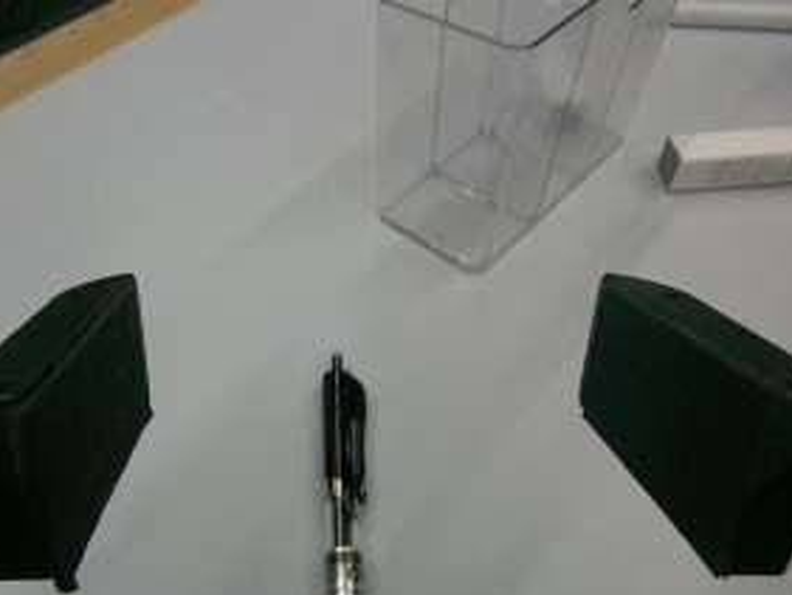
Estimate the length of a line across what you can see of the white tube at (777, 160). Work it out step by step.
Actual size ≈ 2.4 cm
Opposite edges: (774, 127), (779, 180)
Apparent size = √((779 - 774)² + (180 - 127)²) = 53 px
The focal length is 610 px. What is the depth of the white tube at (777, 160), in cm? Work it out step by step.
Distance from the camera = focal length × actual size / apparent size = 610 × 2.4 / 53 = 27.6 cm
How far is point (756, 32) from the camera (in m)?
0.357
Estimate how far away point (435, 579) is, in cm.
19.2
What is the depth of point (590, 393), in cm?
10.5
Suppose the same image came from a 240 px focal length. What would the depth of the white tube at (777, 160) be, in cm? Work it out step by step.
Distance from the camera = focal length × actual size / apparent size = 240 × 2.4 / 53 = 10.9 cm
